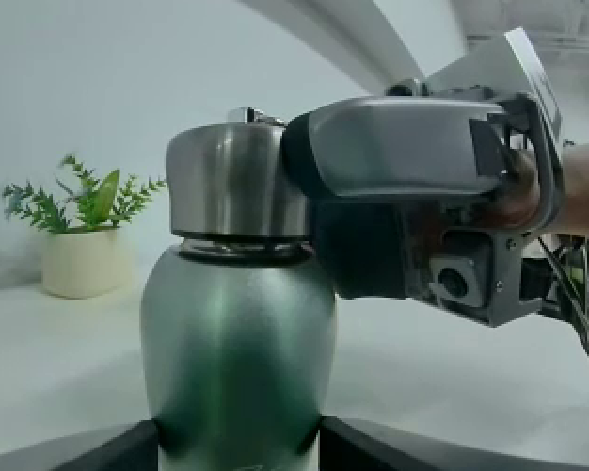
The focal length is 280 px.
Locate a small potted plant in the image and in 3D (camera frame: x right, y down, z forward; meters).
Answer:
(83, 234), at (-0.244, -0.009, 0.279)

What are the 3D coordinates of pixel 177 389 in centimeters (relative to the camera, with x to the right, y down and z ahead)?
(-3.2, 4.3, 6.8)

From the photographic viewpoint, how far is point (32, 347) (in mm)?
162

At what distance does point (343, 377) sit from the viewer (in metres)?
0.197

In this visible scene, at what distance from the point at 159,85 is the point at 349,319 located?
0.483m

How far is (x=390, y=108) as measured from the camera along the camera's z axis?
7.5 centimetres

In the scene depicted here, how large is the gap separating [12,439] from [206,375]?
14.2 centimetres

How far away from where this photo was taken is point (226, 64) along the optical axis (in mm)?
559

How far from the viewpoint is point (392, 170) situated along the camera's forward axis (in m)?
0.076

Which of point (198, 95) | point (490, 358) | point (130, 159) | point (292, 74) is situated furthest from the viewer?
point (292, 74)

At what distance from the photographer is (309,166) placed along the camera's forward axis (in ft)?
0.239

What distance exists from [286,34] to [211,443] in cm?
86.4

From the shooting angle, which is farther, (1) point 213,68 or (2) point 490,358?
(1) point 213,68

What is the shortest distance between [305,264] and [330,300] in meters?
0.014

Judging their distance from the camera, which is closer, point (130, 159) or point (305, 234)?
point (305, 234)

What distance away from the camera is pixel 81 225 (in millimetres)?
306

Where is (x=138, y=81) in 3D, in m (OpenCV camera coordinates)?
(-0.248, -0.270, 0.416)

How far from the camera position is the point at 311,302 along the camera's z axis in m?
0.077
